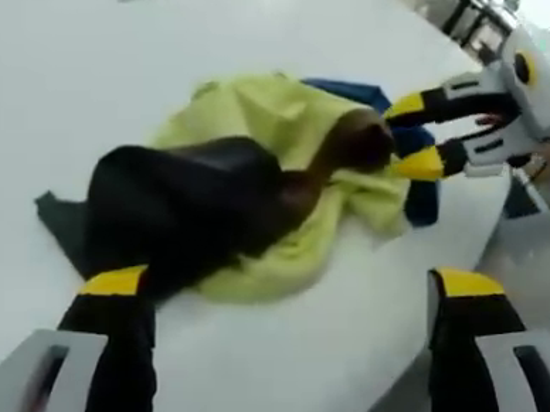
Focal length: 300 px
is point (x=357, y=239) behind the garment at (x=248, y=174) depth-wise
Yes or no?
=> yes
